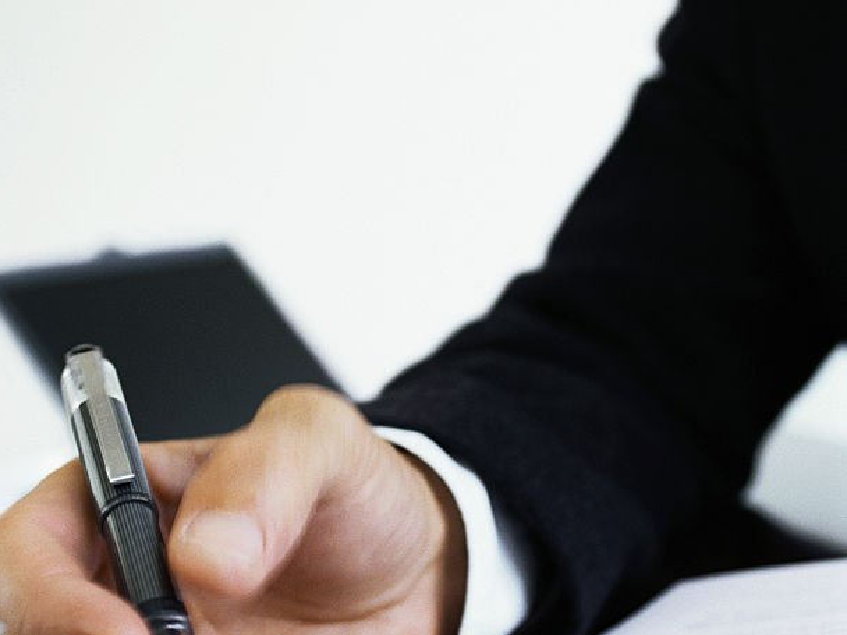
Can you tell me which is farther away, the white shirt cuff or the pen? The white shirt cuff.
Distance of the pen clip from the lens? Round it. 47 centimeters.
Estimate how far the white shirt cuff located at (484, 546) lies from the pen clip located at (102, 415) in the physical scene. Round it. 13 centimeters.
